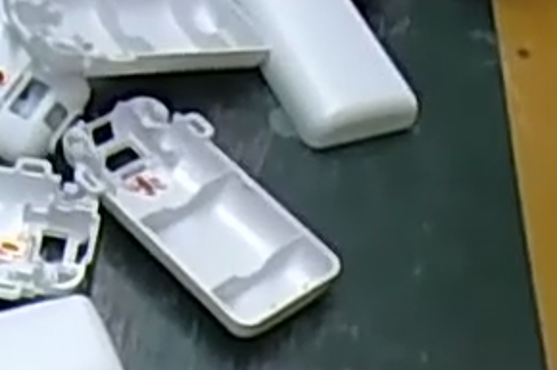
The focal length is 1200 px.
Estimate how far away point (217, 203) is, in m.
0.380
